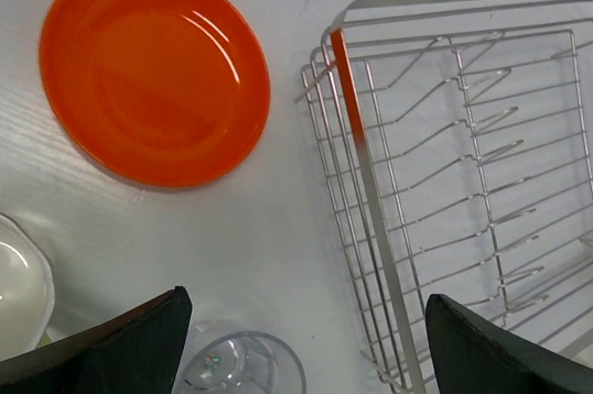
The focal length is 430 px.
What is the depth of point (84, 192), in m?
0.291
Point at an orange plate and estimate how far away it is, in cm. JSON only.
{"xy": [154, 81], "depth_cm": 30.4}
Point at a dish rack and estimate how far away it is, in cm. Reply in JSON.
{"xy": [491, 170], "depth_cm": 47.2}
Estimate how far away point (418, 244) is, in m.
0.428
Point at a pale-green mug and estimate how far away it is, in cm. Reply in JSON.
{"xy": [3, 285], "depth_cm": 27.2}
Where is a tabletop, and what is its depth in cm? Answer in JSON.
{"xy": [259, 247], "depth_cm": 35.2}
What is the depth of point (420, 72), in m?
0.420
